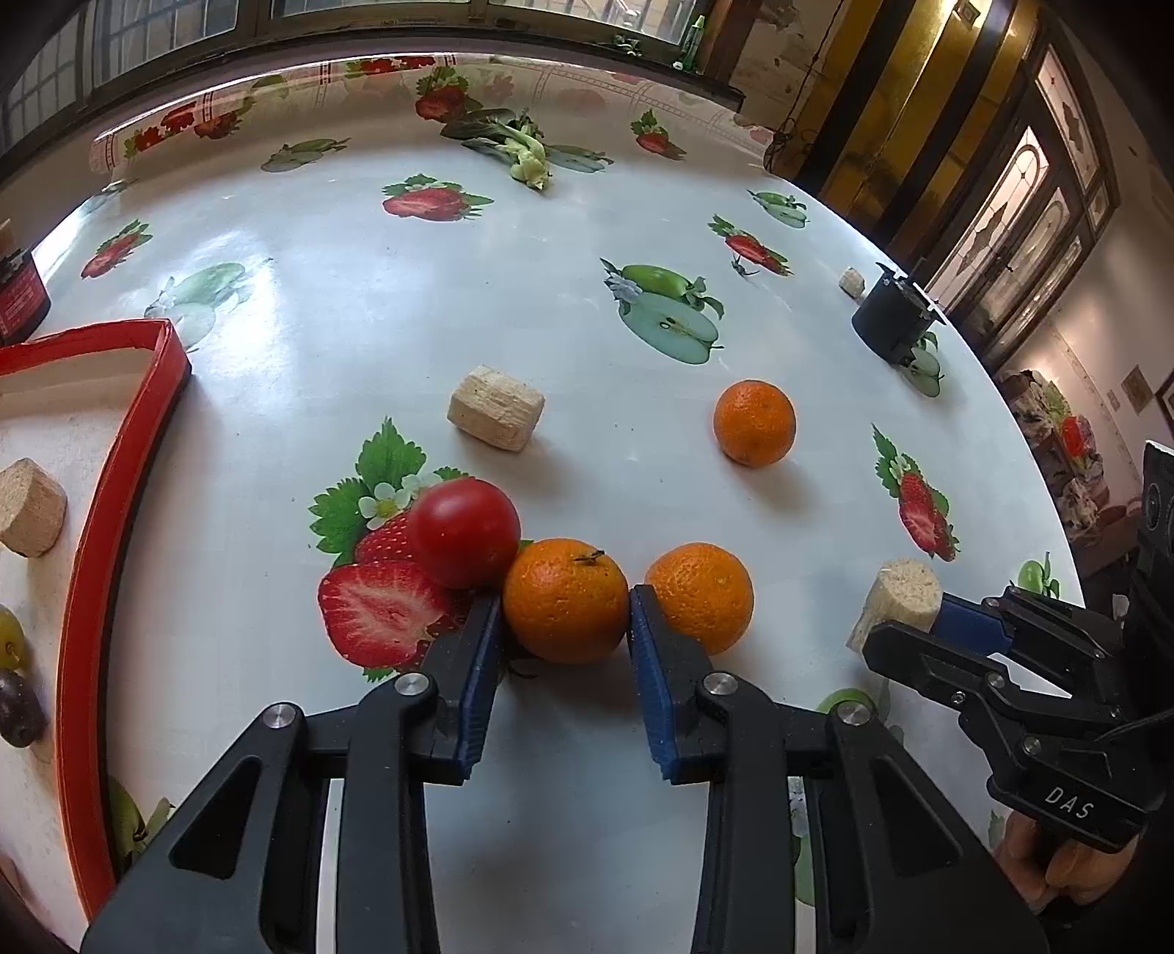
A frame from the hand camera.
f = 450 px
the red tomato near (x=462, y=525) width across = 31mm.
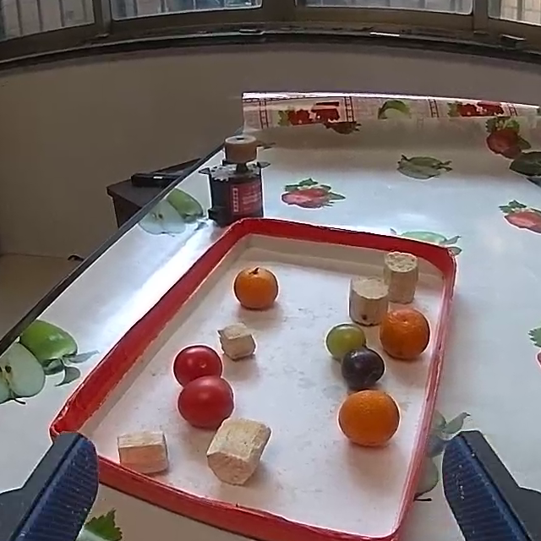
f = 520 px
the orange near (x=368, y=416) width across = 35mm.
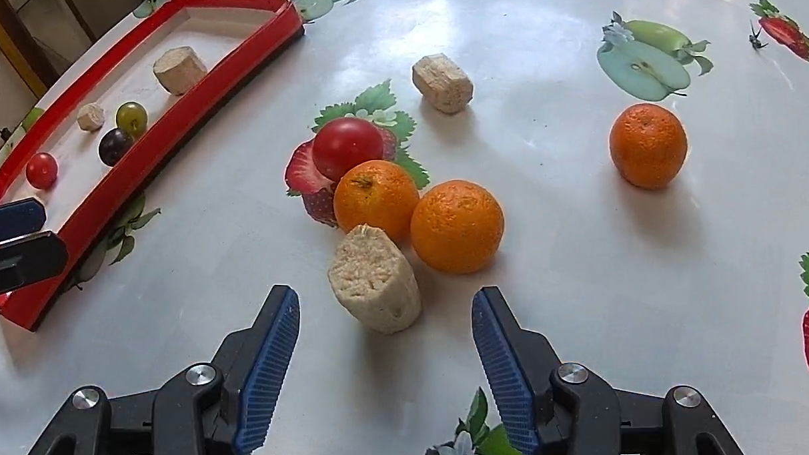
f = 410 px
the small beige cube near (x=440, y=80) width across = 23mm.
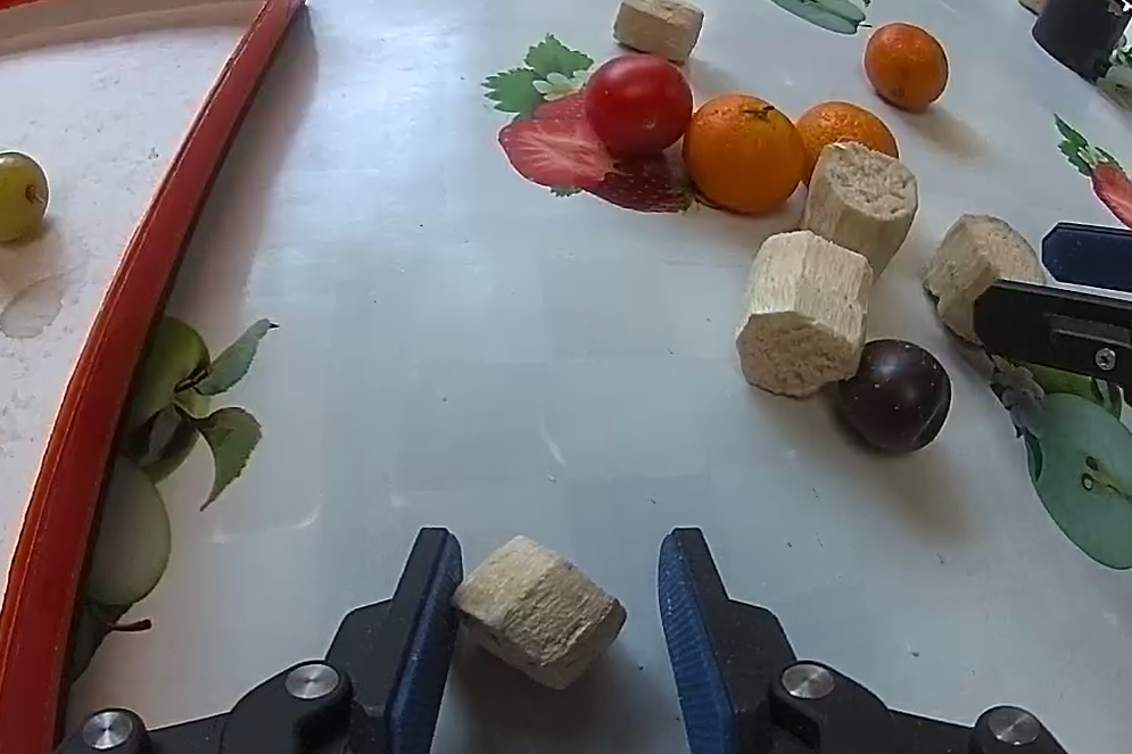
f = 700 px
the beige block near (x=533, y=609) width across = 24mm.
